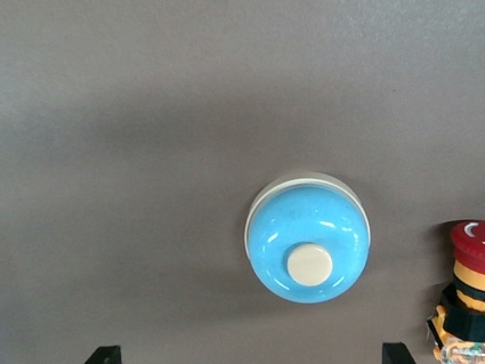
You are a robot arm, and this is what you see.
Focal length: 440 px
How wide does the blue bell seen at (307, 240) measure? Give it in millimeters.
about 58 millimeters
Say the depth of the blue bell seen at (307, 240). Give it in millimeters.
about 197 millimeters
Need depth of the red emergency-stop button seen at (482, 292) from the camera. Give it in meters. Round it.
about 0.21 meters
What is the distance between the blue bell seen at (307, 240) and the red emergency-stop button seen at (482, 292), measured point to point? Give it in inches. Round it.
about 4 inches
